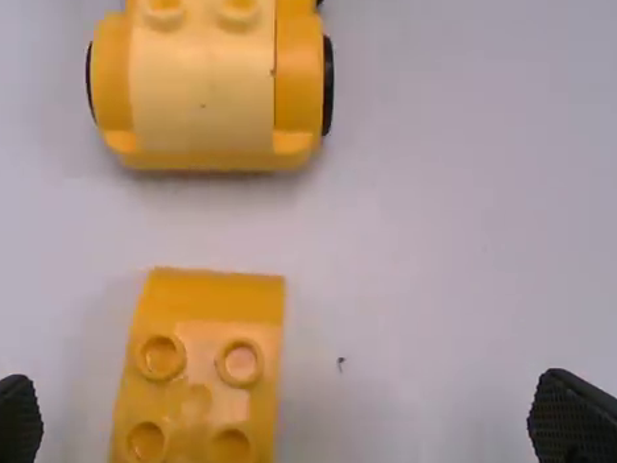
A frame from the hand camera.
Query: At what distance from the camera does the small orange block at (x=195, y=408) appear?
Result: 9.8 cm
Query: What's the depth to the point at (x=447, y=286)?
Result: 13.5 cm
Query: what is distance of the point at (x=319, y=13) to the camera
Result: 16.5 cm
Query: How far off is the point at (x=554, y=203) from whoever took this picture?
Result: 14.6 cm
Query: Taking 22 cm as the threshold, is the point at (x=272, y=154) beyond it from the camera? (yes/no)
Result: no
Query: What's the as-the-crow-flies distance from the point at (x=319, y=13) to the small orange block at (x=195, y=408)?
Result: 12.7 cm
